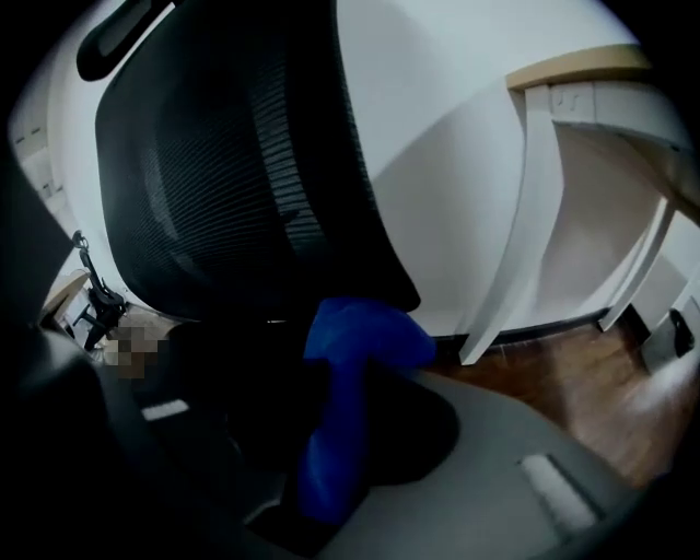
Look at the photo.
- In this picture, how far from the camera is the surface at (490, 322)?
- 11.3 inches
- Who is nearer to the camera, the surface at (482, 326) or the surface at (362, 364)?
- The surface at (362, 364)
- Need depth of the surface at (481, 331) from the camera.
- 12.4 inches
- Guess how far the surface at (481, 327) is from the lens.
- 12.5 inches
